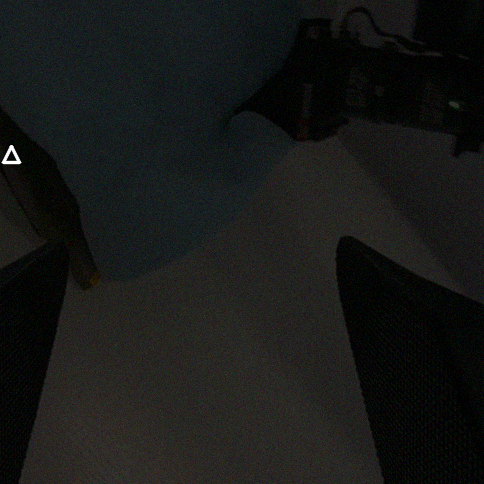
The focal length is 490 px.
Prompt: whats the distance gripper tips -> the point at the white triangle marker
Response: 235mm

